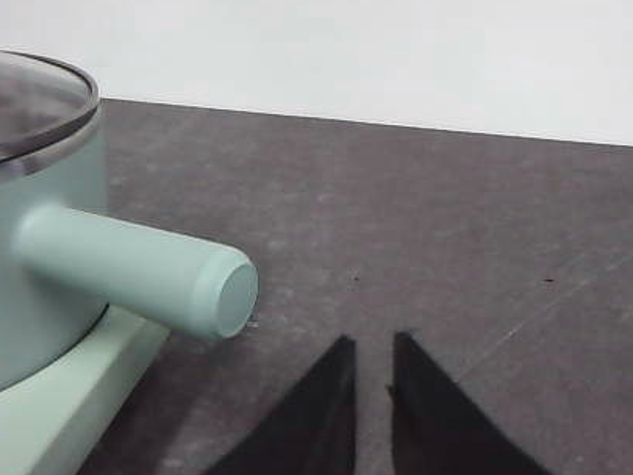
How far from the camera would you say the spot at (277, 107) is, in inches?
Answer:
Approximately 30.1 inches.
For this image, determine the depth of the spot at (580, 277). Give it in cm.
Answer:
Approximately 46.7 centimeters.
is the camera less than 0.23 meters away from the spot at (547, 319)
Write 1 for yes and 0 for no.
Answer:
0
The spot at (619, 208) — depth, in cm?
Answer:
Approximately 56.6 centimeters.
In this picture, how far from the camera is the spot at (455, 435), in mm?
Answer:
Approximately 87 millimeters.
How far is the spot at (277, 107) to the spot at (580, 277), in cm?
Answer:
Approximately 40.7 centimeters.
